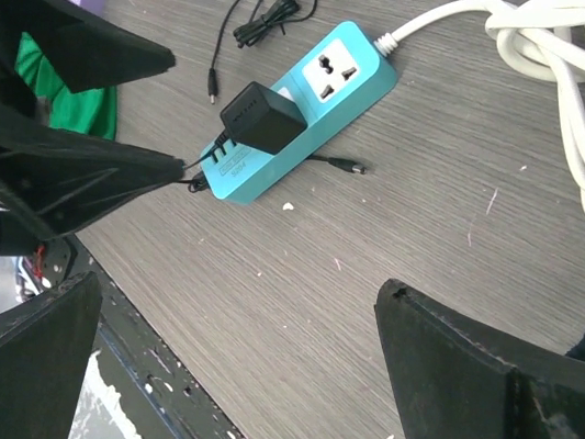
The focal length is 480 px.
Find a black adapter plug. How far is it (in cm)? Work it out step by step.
Position in the image: (262, 119)
Opposite edges: (240, 142), (285, 97)
Apparent size = √((285 - 240)² + (142 - 97)²) = 64 px
Real size ≈ 4.2 cm
Depth = focal length · real size / apparent size = 480 · 4.2 / 64 = 31.5 cm
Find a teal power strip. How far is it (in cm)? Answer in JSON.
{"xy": [339, 80], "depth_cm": 32.2}
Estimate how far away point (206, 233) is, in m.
0.450
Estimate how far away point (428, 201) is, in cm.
31.1
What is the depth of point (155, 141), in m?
0.511
